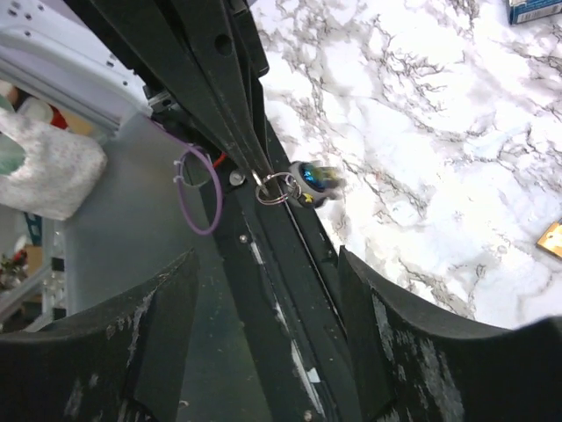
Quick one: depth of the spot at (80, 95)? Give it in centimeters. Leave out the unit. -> 71.0
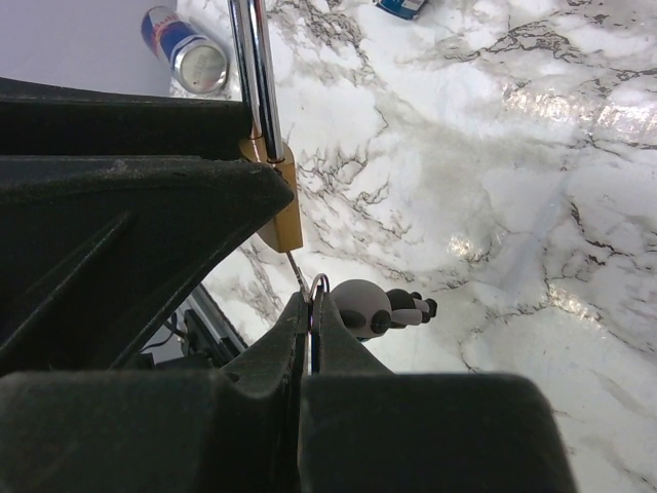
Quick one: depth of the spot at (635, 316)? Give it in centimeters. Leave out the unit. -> 15.7
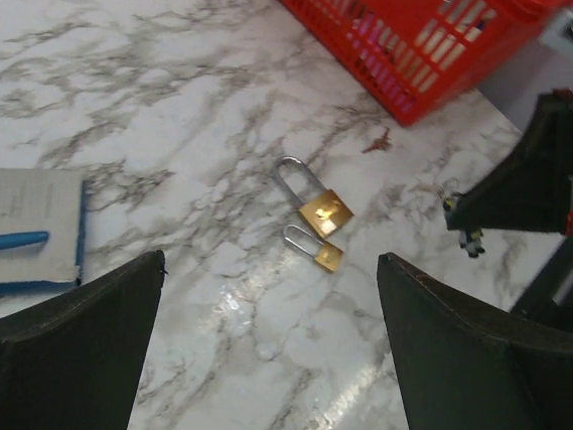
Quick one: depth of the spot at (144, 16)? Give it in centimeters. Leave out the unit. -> 55.2
